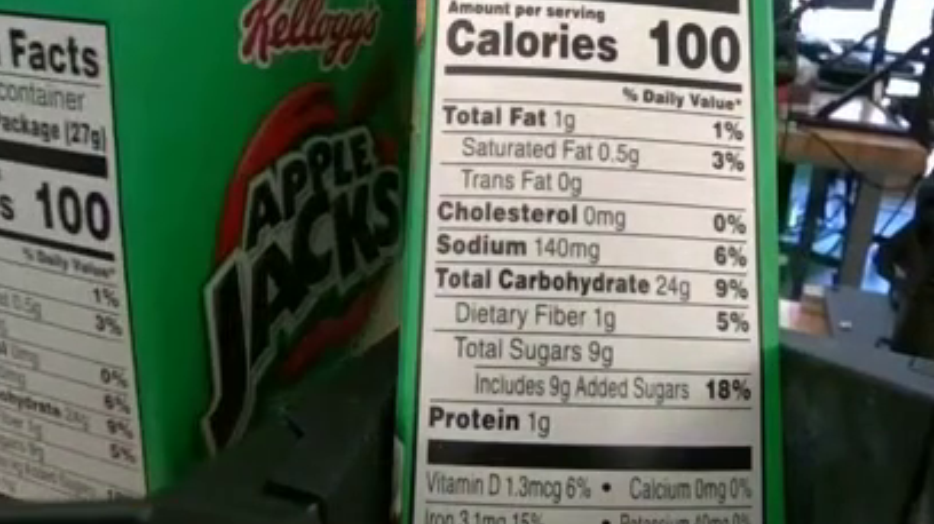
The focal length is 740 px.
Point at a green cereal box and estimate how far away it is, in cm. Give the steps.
Position in the image: (589, 513)
Edge pixels: (410, 219), (774, 219)
Span in pixels = 774 - 410 = 364 px
Real span ≈ 4.2 cm
Depth = focal length * real span / span in pixels = 740 * 4.2 / 364 = 8.5 cm
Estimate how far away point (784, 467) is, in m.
0.077
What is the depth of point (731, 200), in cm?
8.5
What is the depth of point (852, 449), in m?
0.066
